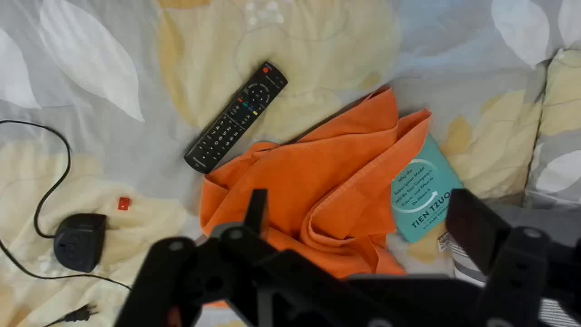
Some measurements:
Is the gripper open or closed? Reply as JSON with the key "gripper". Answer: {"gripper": "open"}
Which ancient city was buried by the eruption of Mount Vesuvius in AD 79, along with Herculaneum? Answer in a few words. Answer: Pompeii
how far away is the spot at (x=279, y=287) from the camera in this shot Answer: about 86 mm
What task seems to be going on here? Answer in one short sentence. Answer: The gripper seems to be reaching for the orange cloth, perhaps to pick it up or move it.
Which one is closer to the lens, the teal book at pixel (x=422, y=200) or the crumpled orange cloth at pixel (x=295, y=181), in this image? Answer: the crumpled orange cloth
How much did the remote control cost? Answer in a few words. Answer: Can't tell from the photo.
